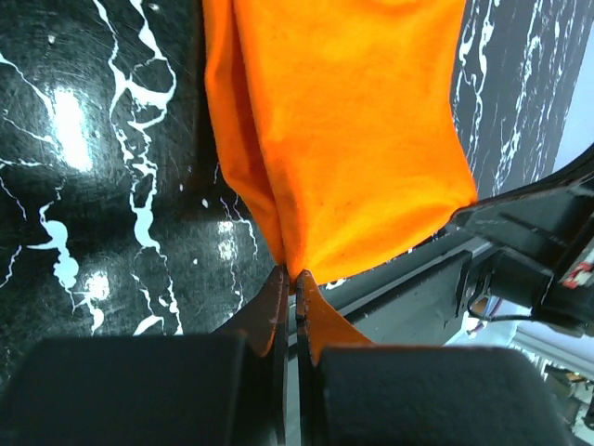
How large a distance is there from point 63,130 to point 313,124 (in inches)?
4.29

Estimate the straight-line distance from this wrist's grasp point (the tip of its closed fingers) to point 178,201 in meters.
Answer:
0.064

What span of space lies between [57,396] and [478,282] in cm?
52.2

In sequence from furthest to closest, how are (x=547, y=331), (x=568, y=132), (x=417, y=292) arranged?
(x=547, y=331) → (x=568, y=132) → (x=417, y=292)

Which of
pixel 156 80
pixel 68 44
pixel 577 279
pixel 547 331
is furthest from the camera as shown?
pixel 547 331

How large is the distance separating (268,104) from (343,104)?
0.173 feet

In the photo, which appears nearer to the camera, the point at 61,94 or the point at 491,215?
the point at 61,94

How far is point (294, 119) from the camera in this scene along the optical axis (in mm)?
177

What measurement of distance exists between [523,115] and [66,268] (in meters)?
0.528

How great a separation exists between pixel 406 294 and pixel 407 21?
239 millimetres

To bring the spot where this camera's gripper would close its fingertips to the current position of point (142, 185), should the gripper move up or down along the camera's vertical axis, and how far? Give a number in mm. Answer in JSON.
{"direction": "up", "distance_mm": 37}

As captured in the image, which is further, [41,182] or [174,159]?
[174,159]

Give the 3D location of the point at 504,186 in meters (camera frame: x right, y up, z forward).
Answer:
(0.279, 0.054, 0.485)

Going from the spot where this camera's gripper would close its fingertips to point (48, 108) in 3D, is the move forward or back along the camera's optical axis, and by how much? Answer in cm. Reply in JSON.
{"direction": "back", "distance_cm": 2.5}

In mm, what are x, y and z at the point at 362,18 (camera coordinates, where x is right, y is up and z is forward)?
(36, 116, 200)

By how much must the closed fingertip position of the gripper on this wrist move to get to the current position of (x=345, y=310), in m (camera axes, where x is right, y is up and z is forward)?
(0.041, -0.050, 0.147)

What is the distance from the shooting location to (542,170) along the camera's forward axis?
604 mm

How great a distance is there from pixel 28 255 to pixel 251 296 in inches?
4.48

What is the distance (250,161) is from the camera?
0.533 feet

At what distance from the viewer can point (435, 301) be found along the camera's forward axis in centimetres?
41.9

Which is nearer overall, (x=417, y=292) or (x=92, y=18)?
(x=92, y=18)

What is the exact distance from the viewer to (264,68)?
16.3 cm

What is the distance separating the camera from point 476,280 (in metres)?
0.477

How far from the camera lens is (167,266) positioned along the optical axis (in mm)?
172

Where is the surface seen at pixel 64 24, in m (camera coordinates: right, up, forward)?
(-0.079, 0.068, 0.121)

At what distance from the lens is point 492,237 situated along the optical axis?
280 millimetres

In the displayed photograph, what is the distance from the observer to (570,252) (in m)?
0.255
